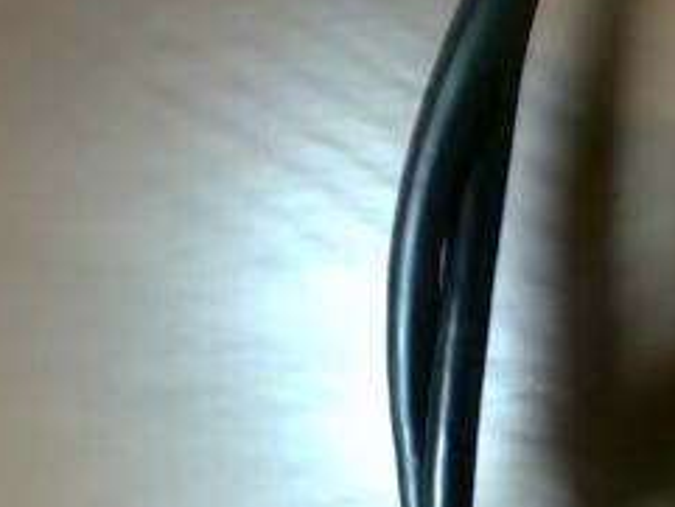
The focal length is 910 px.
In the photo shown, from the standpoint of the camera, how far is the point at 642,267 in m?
0.09

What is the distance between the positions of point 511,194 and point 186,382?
0.06m

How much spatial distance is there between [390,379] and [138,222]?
44mm

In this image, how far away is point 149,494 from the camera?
138 millimetres

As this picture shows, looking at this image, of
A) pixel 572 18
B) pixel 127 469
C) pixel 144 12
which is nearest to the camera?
pixel 572 18

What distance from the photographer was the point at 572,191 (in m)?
0.09

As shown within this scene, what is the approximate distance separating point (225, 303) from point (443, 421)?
0.131 feet

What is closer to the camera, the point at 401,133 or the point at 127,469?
the point at 401,133

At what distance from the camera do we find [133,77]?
11.4 centimetres

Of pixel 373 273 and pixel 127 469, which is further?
pixel 127 469

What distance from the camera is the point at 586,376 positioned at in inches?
3.91

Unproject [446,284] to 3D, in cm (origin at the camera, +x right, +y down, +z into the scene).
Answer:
(1.1, 0.3, 8.9)

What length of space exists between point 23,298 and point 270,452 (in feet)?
0.14

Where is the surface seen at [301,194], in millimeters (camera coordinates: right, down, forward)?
(-4, -7, 109)

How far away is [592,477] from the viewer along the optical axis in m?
0.10

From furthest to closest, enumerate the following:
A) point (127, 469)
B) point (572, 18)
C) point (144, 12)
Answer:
point (127, 469)
point (144, 12)
point (572, 18)

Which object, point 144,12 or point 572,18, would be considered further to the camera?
point 144,12

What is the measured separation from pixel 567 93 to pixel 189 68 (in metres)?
0.04

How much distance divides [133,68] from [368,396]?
0.160 feet

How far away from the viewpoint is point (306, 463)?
0.12 m

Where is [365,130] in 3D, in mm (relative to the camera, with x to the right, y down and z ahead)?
(3, -13, 102)

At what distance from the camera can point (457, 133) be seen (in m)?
0.09

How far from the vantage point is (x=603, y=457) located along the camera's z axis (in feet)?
0.33
